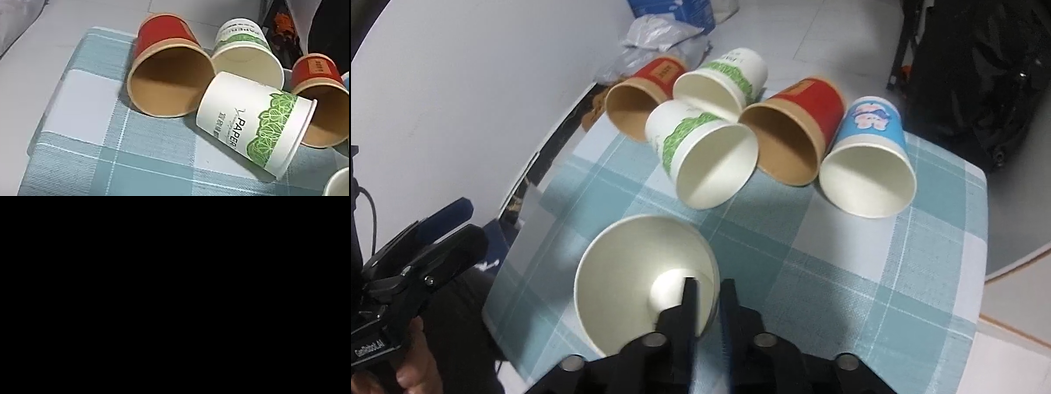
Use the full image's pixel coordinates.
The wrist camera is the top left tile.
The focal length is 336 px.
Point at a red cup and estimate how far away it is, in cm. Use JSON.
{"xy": [168, 74], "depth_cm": 31.3}
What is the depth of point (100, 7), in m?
1.08
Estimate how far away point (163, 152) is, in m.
0.26
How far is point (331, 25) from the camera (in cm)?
58.0
